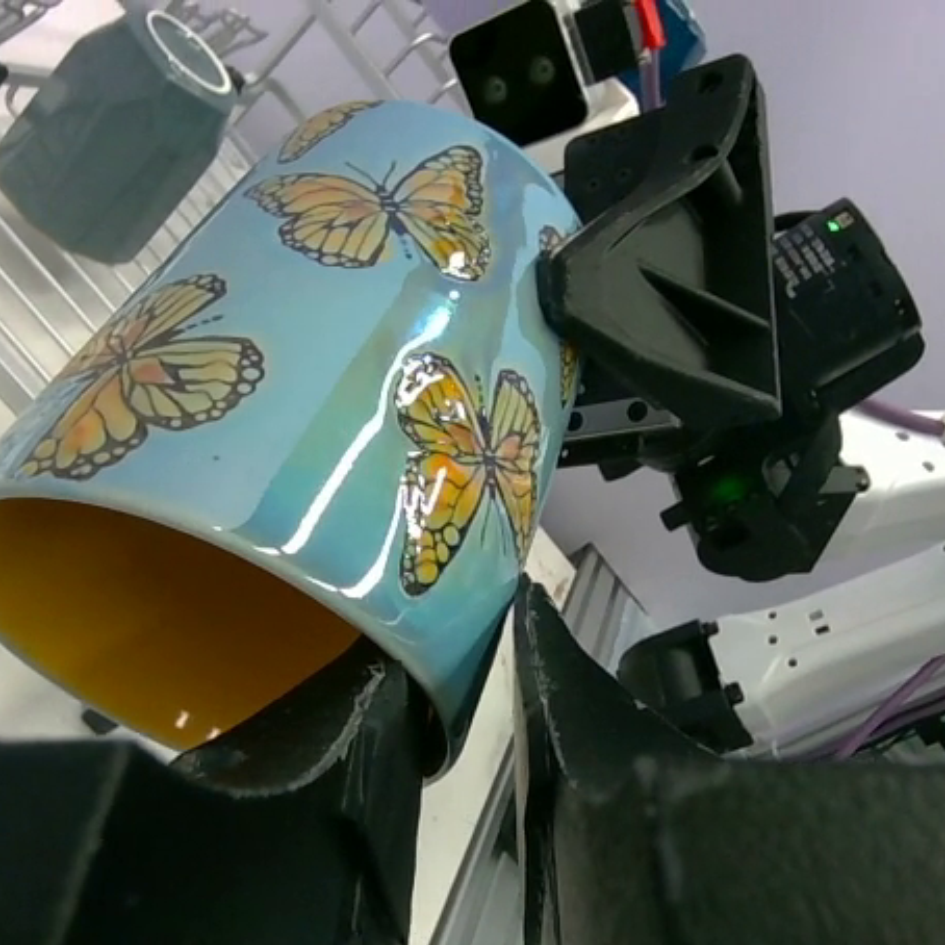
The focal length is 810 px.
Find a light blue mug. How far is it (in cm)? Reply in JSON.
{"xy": [292, 463], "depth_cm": 11.1}
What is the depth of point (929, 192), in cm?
64.9
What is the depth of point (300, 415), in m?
0.115
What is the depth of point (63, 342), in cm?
44.5
